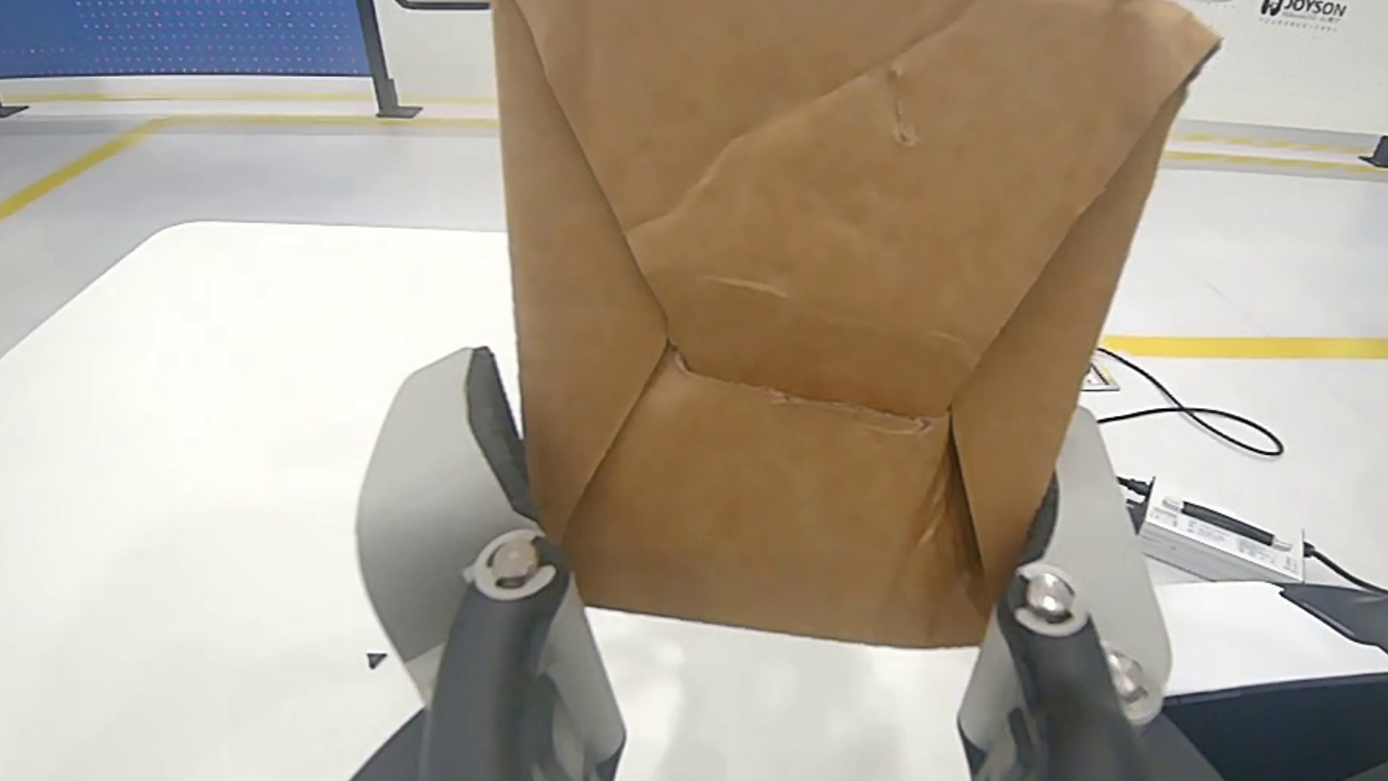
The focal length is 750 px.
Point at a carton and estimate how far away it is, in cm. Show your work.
Position in the image: (827, 200)
Endpoints: (511, 260), (1102, 326)
Span in the image = sqrt((1102 - 511)^2 + (326 - 260)^2) = 595 px
Actual span ≈ 7.4 cm
Depth = focal length * actual span / span in the image = 750 * 7.4 / 595 = 9.3 cm
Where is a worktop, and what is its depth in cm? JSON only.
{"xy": [109, 546], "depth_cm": 32.2}
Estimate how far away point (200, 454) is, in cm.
37.6
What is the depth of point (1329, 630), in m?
0.669
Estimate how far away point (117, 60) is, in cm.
259.3
